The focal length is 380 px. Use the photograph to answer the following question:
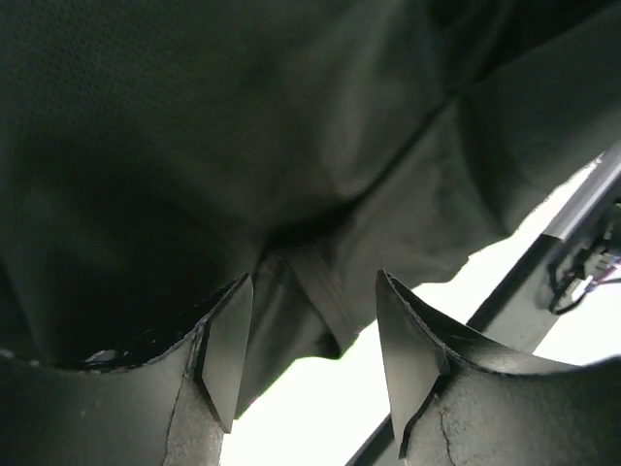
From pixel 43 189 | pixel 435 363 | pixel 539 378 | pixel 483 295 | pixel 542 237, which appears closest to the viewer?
pixel 539 378

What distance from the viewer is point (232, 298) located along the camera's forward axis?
0.379 feet

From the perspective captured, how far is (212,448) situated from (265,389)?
0.297ft

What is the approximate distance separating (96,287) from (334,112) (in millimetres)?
100

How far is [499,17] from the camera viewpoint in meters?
0.179

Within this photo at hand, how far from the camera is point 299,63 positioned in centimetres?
12.4

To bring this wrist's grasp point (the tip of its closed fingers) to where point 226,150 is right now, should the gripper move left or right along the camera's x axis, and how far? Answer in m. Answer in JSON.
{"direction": "left", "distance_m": 0.028}

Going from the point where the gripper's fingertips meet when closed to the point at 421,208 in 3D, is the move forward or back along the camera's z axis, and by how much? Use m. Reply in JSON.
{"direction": "forward", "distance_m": 0.034}

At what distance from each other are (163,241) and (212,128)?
0.134ft

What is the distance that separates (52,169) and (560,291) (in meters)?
0.423

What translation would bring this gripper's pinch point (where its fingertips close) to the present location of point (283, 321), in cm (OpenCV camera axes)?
(-1.3, 2.0, 2.0)

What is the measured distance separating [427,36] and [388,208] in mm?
75

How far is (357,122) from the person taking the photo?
150mm

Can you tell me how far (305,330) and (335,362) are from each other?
62 mm

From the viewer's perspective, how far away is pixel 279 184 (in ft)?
0.474

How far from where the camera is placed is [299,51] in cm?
12.2

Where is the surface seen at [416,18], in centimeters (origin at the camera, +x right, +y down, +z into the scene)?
(4.1, -8.9, 15.5)

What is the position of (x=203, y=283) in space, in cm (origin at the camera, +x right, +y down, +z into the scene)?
(-4.2, 1.8, 14.2)

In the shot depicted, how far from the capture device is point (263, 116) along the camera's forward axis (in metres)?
0.127

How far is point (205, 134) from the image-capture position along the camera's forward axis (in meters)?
0.119

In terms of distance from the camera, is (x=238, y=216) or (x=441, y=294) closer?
(x=238, y=216)

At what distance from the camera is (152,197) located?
0.394 ft

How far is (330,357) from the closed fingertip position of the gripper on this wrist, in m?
0.069

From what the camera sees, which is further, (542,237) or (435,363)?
(542,237)

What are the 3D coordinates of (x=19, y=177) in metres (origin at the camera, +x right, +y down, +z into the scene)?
(-0.077, -0.015, 0.098)

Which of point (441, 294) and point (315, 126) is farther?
point (441, 294)

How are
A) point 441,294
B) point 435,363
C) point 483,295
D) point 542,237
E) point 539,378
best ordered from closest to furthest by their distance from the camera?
point 539,378 < point 435,363 < point 441,294 < point 483,295 < point 542,237
